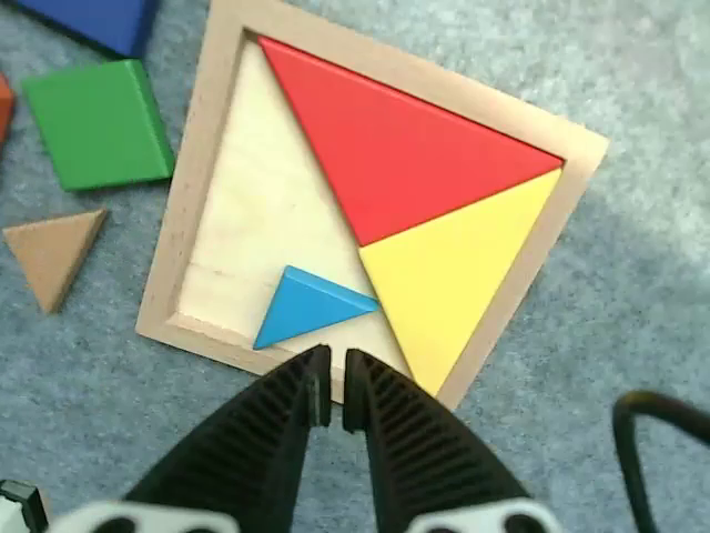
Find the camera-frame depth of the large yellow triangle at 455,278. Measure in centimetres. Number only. 17
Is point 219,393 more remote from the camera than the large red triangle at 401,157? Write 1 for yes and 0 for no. 1
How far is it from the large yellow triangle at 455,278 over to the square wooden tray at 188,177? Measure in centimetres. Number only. 9
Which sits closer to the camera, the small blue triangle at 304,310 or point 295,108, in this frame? point 295,108
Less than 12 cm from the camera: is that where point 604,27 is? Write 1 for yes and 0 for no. 0
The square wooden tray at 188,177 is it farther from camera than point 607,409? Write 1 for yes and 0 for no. 0
